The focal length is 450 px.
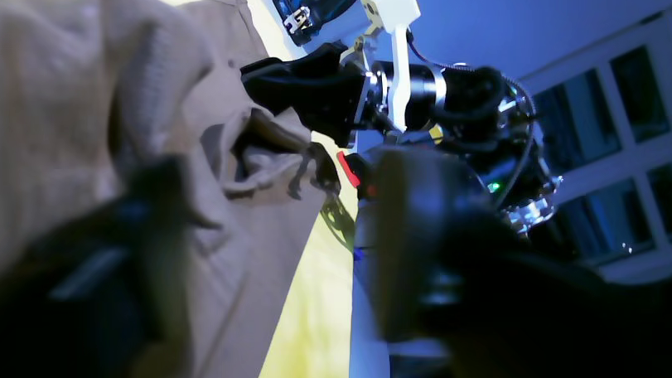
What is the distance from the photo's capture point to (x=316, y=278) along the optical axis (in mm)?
334

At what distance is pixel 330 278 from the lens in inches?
14.25

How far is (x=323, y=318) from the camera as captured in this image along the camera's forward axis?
0.312 metres

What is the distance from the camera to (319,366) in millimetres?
273

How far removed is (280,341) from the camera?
0.244m

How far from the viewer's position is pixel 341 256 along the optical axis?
41.7 cm

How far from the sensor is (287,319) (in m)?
0.264

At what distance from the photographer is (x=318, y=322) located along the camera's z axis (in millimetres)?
300
